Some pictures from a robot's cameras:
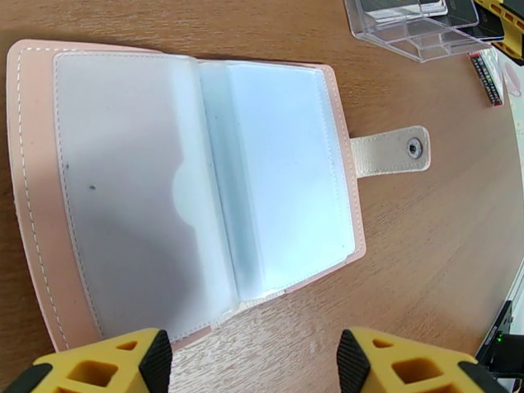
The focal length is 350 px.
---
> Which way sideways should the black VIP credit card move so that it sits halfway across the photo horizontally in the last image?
Left.
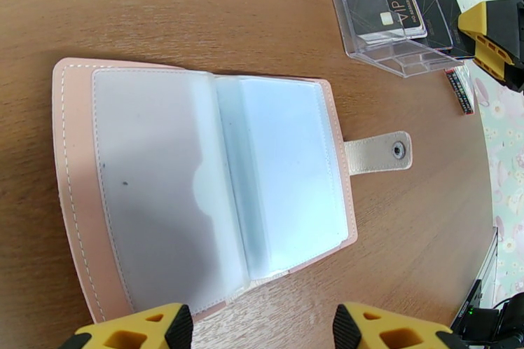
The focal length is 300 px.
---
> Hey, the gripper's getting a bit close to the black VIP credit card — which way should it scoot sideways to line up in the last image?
Right.
